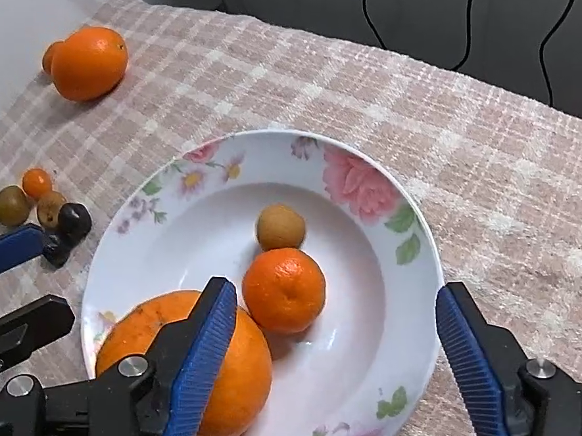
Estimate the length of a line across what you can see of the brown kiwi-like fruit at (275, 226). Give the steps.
Physical size ~ 2.4 cm
Edge pixels: (256, 228), (305, 224)
Apparent size = sqrt((305 - 256)**2 + (228 - 224)**2) = 49 px
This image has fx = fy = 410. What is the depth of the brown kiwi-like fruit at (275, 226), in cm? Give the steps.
Distance from the camera = focal length * physical size / apparent size = 410 * 2.4 / 49 = 20.1 cm
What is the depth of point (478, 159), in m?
0.22
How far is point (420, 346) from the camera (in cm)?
14.6
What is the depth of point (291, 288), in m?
0.16
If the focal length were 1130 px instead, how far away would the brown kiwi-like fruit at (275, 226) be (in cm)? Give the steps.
Distance from the camera = focal length * physical size / apparent size = 1130 * 2.4 / 49 = 55.3 cm
